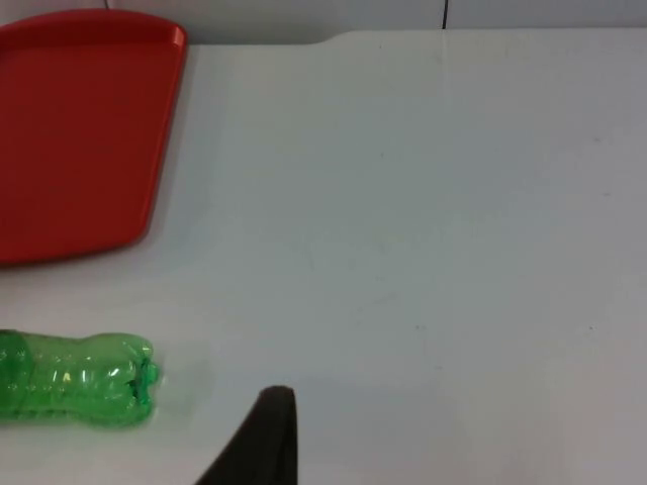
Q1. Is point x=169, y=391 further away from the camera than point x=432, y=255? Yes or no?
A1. no

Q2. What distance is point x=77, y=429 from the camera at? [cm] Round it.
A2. around 42 cm

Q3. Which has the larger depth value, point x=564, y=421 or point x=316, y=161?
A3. point x=316, y=161

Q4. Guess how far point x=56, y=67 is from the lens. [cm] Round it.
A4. around 70 cm

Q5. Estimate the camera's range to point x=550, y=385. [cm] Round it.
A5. around 42 cm

